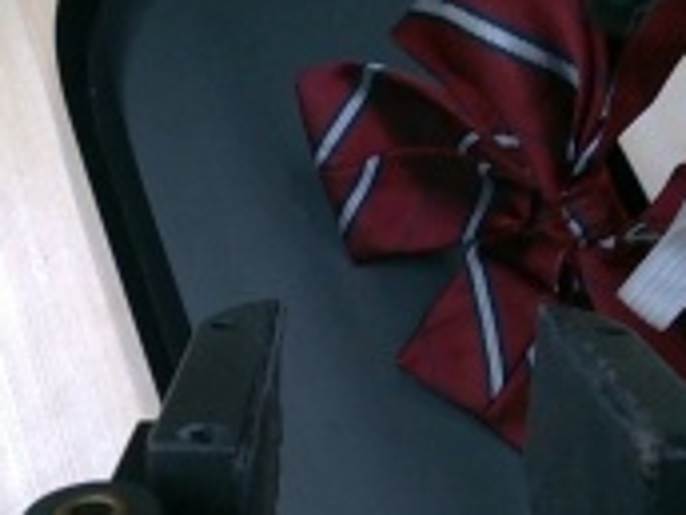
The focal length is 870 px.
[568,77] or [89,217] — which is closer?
[568,77]

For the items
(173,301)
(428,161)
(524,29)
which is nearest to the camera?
(524,29)

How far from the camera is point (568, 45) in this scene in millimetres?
201

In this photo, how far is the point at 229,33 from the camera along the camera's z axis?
0.311 metres

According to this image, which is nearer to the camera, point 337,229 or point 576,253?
point 576,253

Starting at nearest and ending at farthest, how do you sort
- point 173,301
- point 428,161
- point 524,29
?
1. point 524,29
2. point 428,161
3. point 173,301

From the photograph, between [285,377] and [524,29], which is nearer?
[524,29]

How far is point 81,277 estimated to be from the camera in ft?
0.953

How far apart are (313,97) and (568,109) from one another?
0.086m

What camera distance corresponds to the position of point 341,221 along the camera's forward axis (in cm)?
27.5

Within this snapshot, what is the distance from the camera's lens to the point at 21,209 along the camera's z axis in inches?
11.74

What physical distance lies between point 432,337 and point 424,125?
0.063 metres

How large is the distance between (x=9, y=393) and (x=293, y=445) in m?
0.095

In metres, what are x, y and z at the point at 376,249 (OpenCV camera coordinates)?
(0.010, -0.002, 0.275)

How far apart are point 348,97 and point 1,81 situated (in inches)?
5.35

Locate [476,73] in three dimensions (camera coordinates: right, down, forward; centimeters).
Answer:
(3.2, -4.4, 21.2)

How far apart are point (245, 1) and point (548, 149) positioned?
0.151 m

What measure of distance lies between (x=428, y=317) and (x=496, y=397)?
1.24 inches

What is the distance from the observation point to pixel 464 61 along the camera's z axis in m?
0.213

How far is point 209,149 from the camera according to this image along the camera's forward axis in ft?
0.979

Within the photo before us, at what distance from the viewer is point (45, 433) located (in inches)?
10.81

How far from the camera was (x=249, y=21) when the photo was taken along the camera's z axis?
312mm

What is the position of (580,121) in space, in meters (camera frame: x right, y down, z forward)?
(0.055, -0.031, 0.205)
